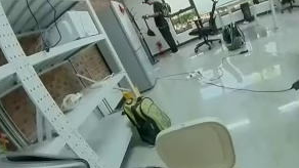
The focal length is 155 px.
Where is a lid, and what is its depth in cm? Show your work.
Pixel: (197, 145)
Endpoints: (163, 159), (232, 142)
Span in the image = √((232 - 163)² + (159 - 142)²) = 71 px
Physical span ≈ 18.0 cm
Distance = focal length × physical span / span in the image = 155 × 18.0 / 71 = 39.3 cm
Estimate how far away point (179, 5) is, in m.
4.289
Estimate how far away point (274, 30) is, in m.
2.295
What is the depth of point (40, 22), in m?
1.196
